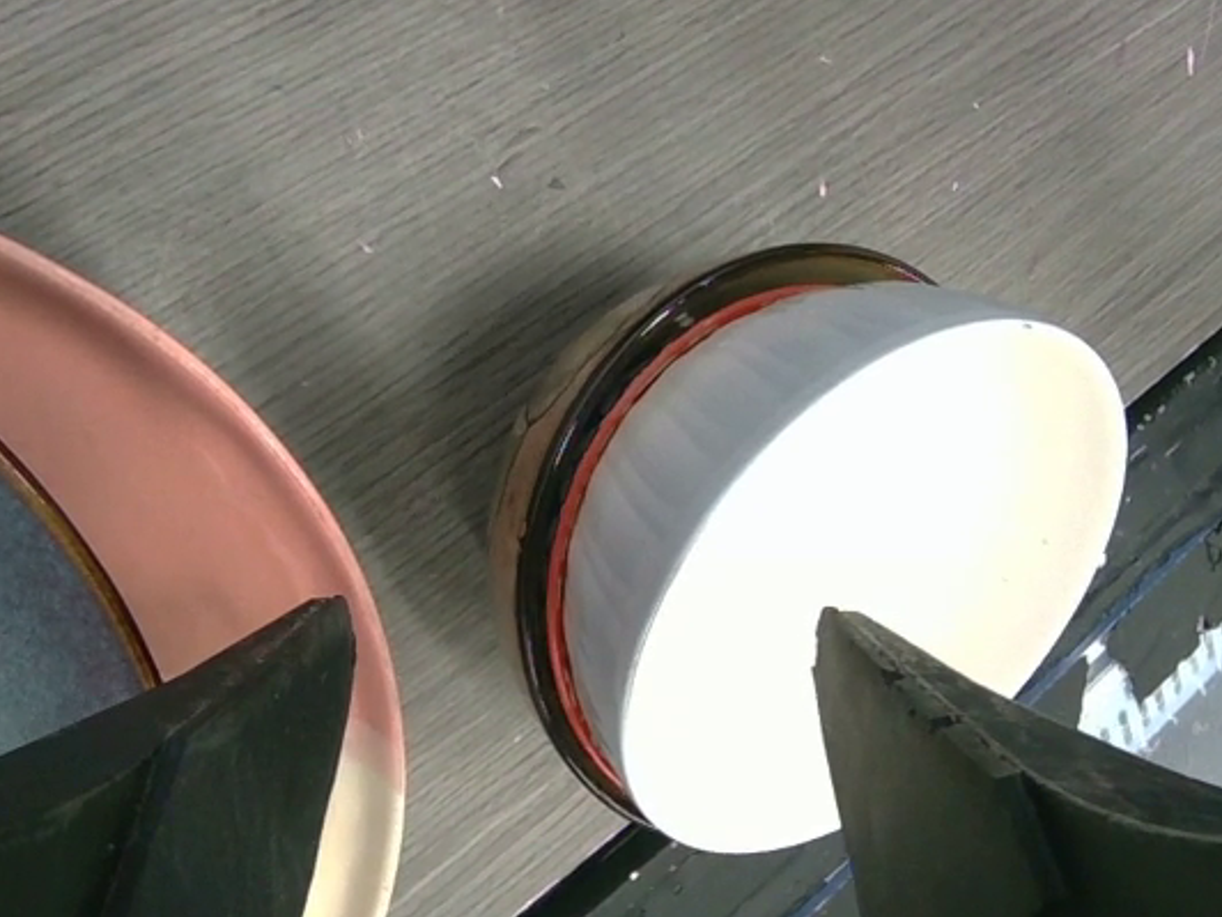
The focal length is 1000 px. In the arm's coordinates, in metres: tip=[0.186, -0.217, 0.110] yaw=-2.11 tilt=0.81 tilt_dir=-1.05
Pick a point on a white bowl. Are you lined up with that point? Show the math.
White bowl: at (864, 460)
Going straight down, the gripper lands at: (395, 505)
Gap right in the picture ≈ 0.046 m
Gap up in the picture ≈ 0.022 m
Picture right, in the arm's axes = (cos(yaw), sin(yaw)) = (cos(-2.11), sin(-2.11)) = (-0.513, -0.858)
Picture up, in the arm's axes = (-sin(yaw), cos(yaw)) = (0.858, -0.513)
Move = gap right × picture right + gap up × picture up = 0.046 × (-0.513, -0.858) + 0.022 × (0.858, -0.513) = (-0.005, -0.051) m
Goal = tip + move = (0.186, -0.217) + (-0.005, -0.051) = (0.181, -0.268) m
Distance to move = √((-0.005)² + (-0.051)²) = 0.051 m
Lined up (within 0.02 m)? 0.051 ≥ 0.02, so no
